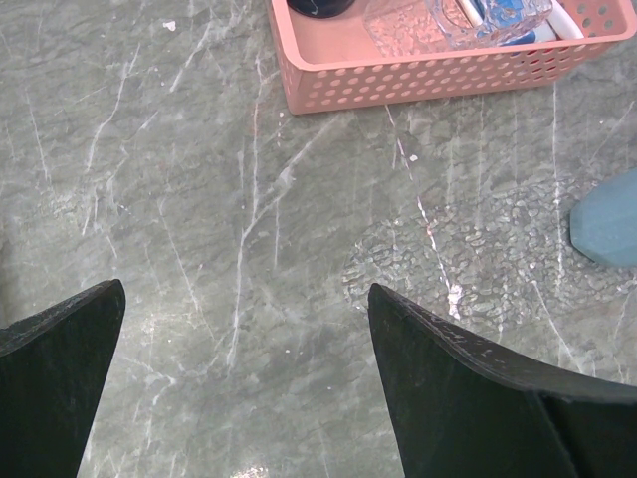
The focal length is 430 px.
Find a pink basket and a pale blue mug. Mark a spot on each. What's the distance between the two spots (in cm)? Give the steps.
Pink basket: pixel (337, 74), depth ~ 32.3 cm
Pale blue mug: pixel (627, 218), depth ~ 32.6 cm
Difference in the image plane ~ 24.8 cm
Depth difference = 32.6 - 32.3 = 0.3 cm
Distance = sqrt(difference in the image plane**2 + depth difference**2) = sqrt(24.8**2 + 0.3**2) = 24.8 cm
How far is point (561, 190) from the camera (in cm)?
40.1
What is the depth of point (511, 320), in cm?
37.0
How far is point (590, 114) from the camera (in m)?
0.422
